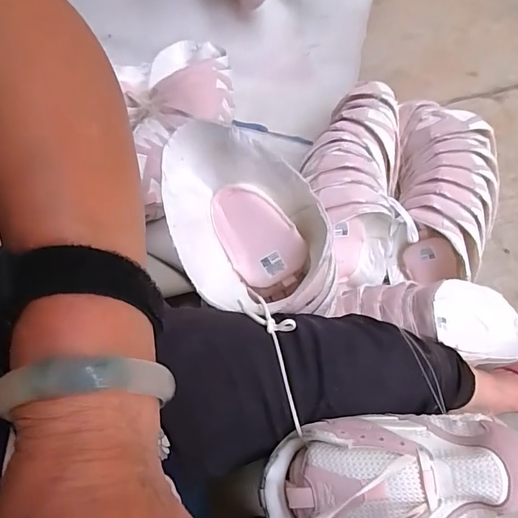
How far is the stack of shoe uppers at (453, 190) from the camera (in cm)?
77.2
